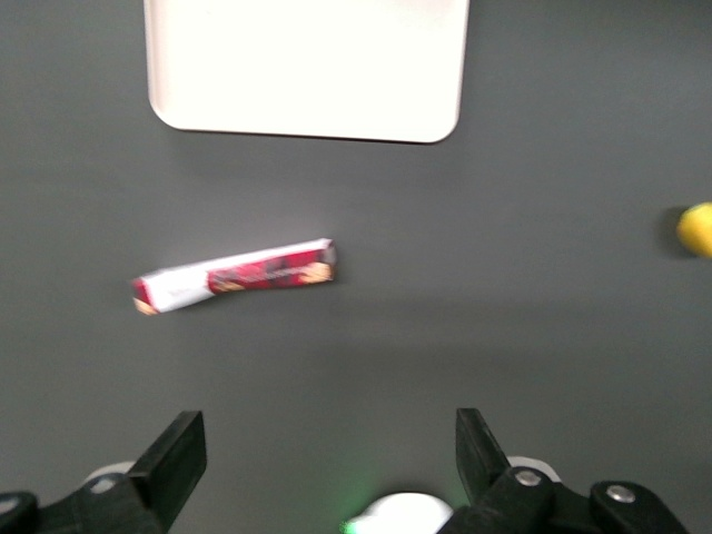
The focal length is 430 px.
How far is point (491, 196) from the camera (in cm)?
52.6
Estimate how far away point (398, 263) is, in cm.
54.3
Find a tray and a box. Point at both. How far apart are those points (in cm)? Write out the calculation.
Tray: at (306, 67), depth ≈ 48.2 cm
Box: at (236, 277), depth ≈ 50.0 cm
Difference in the image plane ≈ 25.0 cm
Depth difference = 50.0 − 48.2 = 1.8 cm
Distance = √(difference in the image plane² + depth difference²) = √(25.0² + 1.8²) = 25.1 cm
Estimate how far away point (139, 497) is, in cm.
10.0
